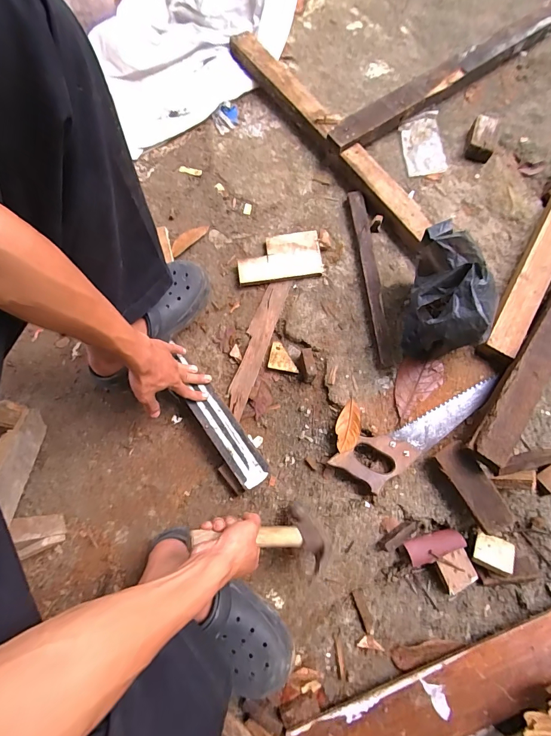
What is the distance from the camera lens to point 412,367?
69.5cm

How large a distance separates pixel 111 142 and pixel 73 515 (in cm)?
59.6

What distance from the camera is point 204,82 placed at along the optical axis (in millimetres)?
896

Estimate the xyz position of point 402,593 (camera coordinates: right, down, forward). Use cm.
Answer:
(21.3, 37.7, 59.5)

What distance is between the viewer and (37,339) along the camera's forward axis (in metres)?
0.762

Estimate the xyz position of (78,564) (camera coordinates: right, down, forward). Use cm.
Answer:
(-33.7, 33.6, 60.9)

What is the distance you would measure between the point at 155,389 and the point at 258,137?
27.03 inches

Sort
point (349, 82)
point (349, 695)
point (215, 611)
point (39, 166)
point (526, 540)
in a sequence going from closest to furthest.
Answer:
1. point (39, 166)
2. point (215, 611)
3. point (349, 695)
4. point (526, 540)
5. point (349, 82)

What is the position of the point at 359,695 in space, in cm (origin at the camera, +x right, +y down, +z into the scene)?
(12.6, 48.8, 53.1)

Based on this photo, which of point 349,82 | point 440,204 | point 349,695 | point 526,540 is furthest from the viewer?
point 349,82

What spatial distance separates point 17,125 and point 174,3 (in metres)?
0.943

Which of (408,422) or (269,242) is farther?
(269,242)

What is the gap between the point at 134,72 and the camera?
86.0 centimetres

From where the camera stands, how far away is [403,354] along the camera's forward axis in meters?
0.710

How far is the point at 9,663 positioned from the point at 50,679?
28 millimetres

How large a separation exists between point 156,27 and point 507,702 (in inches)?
60.79

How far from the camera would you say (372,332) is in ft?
2.354

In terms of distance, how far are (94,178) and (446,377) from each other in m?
0.643

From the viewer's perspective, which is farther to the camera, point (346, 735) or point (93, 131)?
point (346, 735)

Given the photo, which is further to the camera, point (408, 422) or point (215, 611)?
point (408, 422)

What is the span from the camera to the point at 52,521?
1.965ft

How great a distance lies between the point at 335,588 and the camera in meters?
0.584

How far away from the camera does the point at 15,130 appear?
0.918 ft
